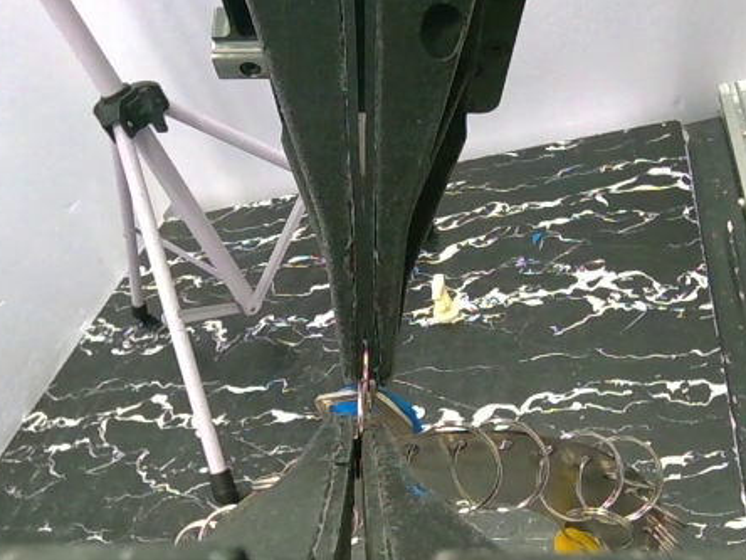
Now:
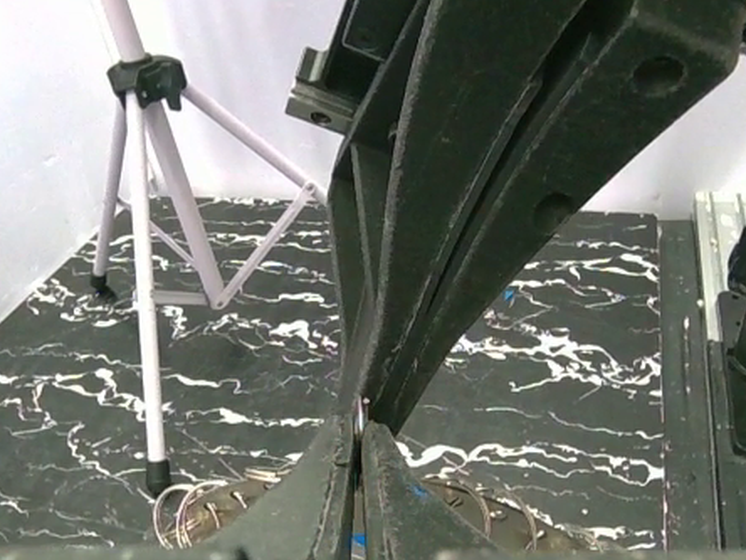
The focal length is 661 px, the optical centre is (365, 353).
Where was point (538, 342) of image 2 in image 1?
[574, 279]
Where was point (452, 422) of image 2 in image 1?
[499, 379]
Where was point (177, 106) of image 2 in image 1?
[163, 128]
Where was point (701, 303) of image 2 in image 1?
[742, 202]
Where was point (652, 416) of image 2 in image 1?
[706, 331]
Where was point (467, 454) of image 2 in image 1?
[519, 408]
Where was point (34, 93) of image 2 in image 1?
[43, 147]
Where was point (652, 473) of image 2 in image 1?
[714, 390]
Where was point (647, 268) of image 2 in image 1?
[678, 178]
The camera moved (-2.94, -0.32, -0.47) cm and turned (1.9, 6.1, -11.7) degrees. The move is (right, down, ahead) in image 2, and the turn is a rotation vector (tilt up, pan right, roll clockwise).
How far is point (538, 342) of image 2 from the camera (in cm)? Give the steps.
Same point in image 1: (574, 279)
Lens distortion: small
Without the rotation = (574, 279) rotated by (-1.9, -6.1, 11.7) degrees = (507, 338)
Disparity in x = 507 − 538 = -31 px
Pixels from centre = 507 − 365 = 142 px
Depth = (focal length × move right − pixels from centre × move ahead) ÷ disparity = (661 × (-2.94) − 142 × (-0.47)) ÷ (-31) = (-1943.34 − (-66.74)) ÷ (-31) = -1876.6 ÷ (-31) = 60.5 cm
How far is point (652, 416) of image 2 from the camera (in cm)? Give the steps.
Same point in image 1: (706, 331)
Lens distortion: small
Without the rotation = (706, 331) rotated by (-1.9, -6.1, 11.7) degrees = (617, 413)
Disparity in x = 617 − 652 = -35 px
Pixels from centre = 617 − 365 = 252 px
Depth = (focal length × move right − pixels from centre × move ahead) ÷ disparity = (661 × (-2.94) − 252 × (-0.47)) ÷ (-35) = (-1943.34 − (-118.44)) ÷ (-35) = -1824.9 ÷ (-35) = 52.1 cm
